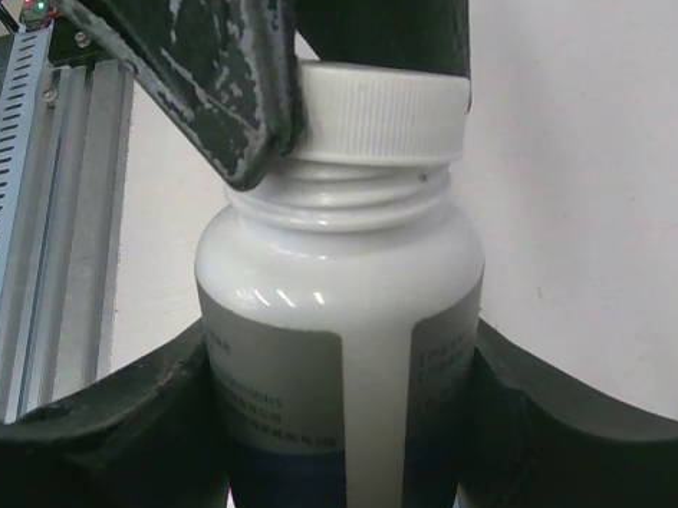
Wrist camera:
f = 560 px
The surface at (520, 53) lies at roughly 0.391 m from the camera.
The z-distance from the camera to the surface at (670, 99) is 0.354 m.
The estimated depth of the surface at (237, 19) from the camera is 0.064 m.
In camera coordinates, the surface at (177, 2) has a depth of 0.068 m.
